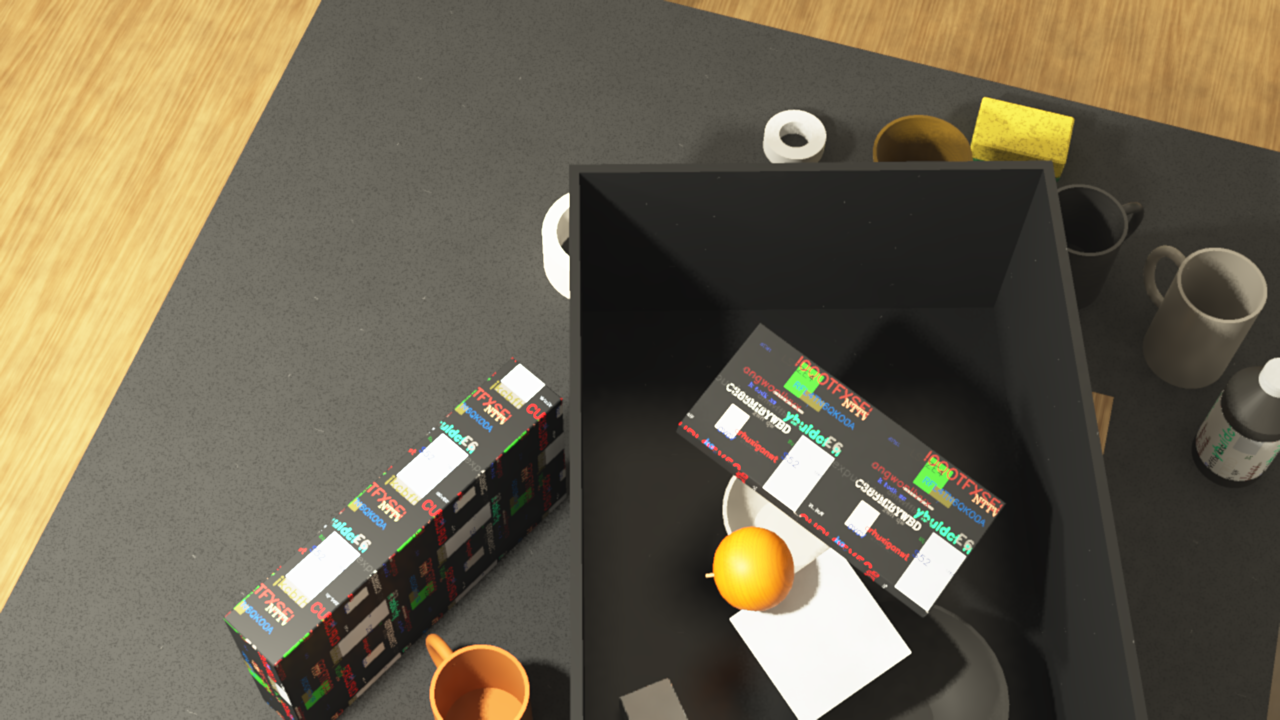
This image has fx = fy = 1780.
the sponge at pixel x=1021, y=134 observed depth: 1.7 m
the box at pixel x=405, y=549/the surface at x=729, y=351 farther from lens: The surface at x=729, y=351
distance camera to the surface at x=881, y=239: 1.6 m
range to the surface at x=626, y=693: 1.5 m
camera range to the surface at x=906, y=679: 1.5 m
